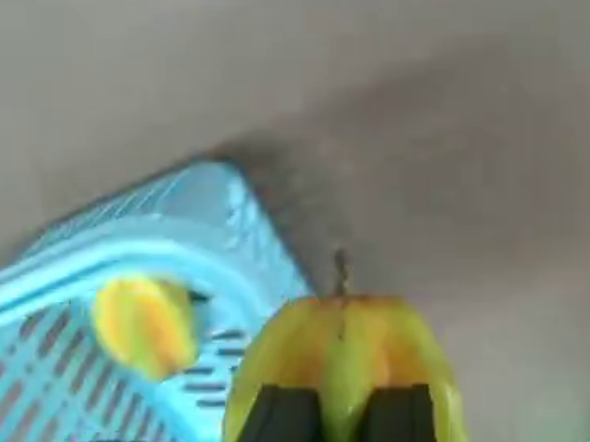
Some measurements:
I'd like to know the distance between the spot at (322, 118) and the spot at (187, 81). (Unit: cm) roughly 9.7 centimeters
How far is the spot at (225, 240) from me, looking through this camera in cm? roughly 31.2 centimeters
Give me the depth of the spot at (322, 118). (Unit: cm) roughly 45.4 centimeters
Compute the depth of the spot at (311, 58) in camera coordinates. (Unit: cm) roughly 43.4 centimeters
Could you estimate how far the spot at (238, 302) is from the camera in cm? roughly 31.0 centimeters
